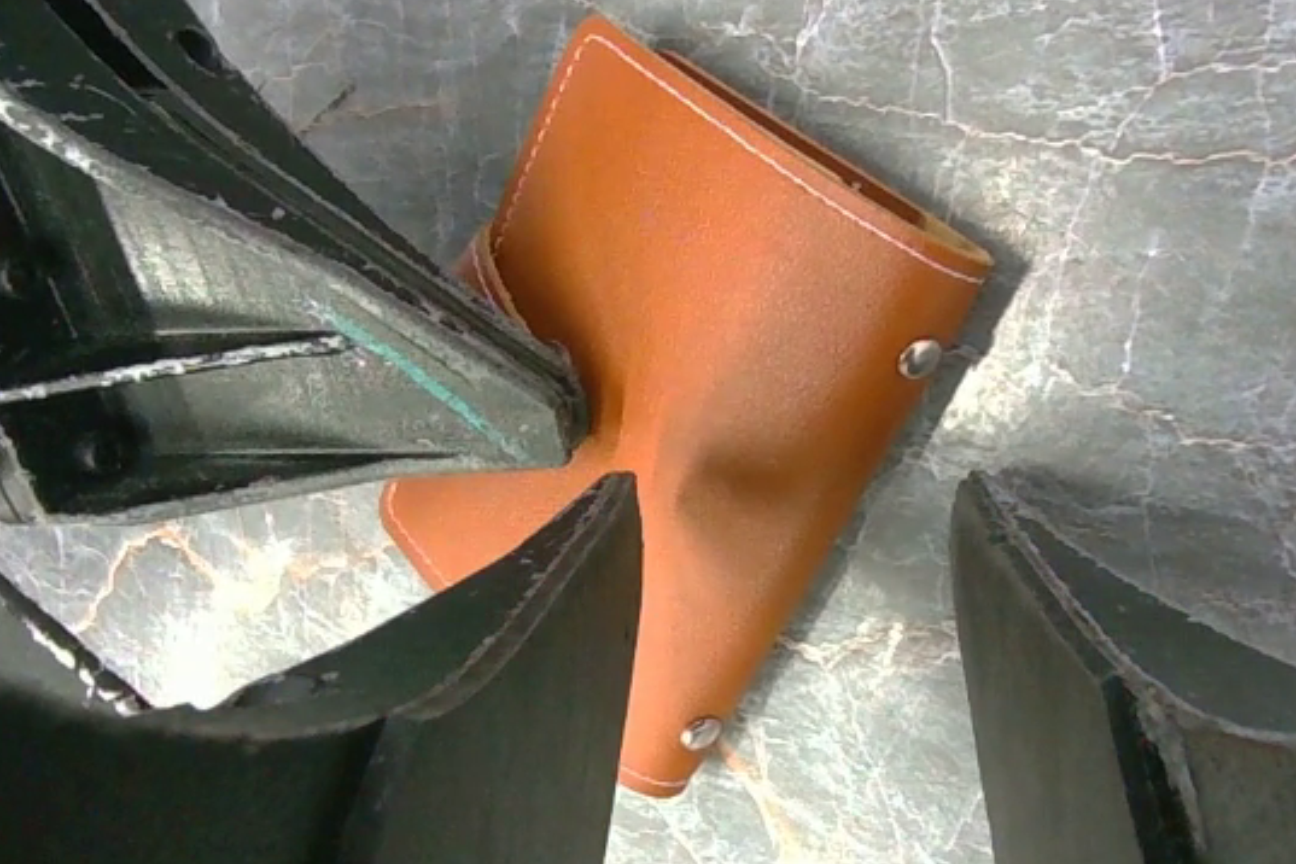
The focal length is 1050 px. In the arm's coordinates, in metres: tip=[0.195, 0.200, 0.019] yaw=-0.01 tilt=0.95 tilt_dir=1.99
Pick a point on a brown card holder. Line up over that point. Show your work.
Brown card holder: pixel (739, 281)
Where the gripper would land: (804, 490)
Error right in the image ≈ -0.010 m
Error up in the image ≈ 0.031 m
Image right, in the arm's axes = (cos(yaw), sin(yaw)) = (cos(-0.01), sin(-0.01)) = (1.000, -0.010)
Image up, in the arm's axes = (-sin(yaw), cos(yaw)) = (0.010, 1.000)
Move = error right · image right + error up · image up = -0.010 · (1.000, -0.010) + 0.031 · (0.010, 1.000) = (-0.010, 0.031) m
New position = tip + move = (0.195, 0.200) + (-0.010, 0.031) = (0.185, 0.231) m
Distance to move = √((-0.010)² + 0.031²) = 0.033 m
Already lined up (within 0.02 m)? 0.033 ≥ 0.02, so no
